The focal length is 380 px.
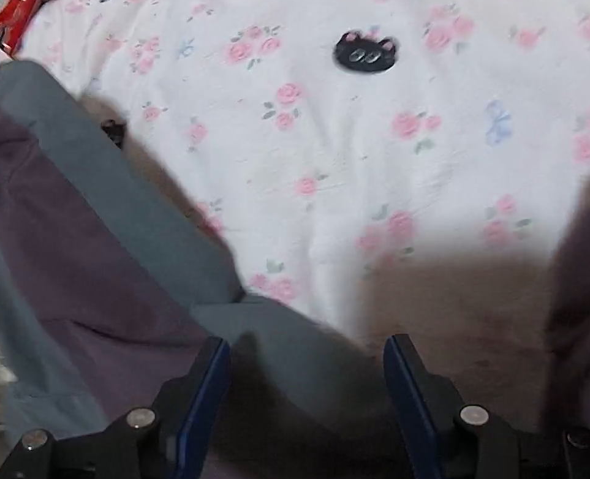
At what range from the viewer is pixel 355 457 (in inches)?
5.06

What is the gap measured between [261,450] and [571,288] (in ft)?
0.444

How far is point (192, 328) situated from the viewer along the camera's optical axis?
145 millimetres

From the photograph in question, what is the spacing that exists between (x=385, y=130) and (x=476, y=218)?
5.4 centimetres

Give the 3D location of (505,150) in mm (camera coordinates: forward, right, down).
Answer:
(133, 85, -37)

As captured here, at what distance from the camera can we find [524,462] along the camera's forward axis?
60mm

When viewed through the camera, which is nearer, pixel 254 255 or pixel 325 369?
pixel 325 369

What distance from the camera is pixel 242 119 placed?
0.575 ft

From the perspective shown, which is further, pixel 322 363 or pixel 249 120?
pixel 249 120

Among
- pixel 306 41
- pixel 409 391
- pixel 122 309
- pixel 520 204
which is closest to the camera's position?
pixel 409 391

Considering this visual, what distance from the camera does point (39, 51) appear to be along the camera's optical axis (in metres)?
0.274

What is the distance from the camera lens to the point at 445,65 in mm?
147

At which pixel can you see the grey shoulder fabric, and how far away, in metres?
[293,343], 0.142 metres

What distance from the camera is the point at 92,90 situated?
8.72 inches

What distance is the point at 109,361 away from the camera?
0.150 m

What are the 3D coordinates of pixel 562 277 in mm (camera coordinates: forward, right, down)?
(116, 101, 14)

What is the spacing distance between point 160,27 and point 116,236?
14.8cm

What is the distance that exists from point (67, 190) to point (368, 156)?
14.4cm

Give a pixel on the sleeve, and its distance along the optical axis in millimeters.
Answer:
(72, 214), 159 millimeters
